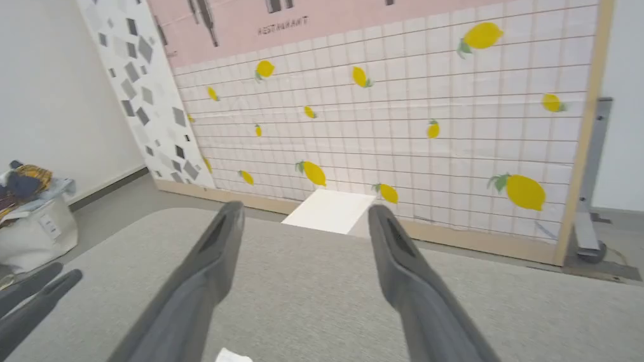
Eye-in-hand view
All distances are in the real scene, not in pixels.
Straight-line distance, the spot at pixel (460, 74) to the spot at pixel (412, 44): 11.7cm.
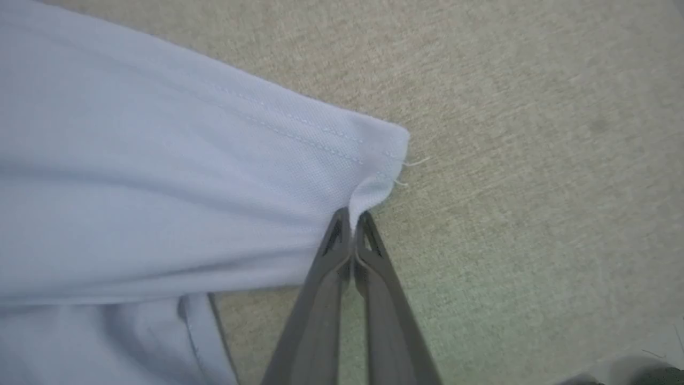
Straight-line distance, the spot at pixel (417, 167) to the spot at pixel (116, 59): 13.1cm.
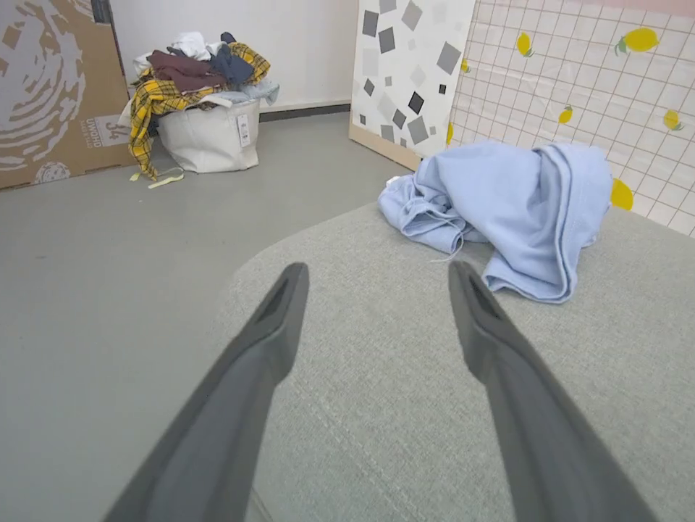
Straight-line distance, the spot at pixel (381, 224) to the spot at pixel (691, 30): 79.5cm.
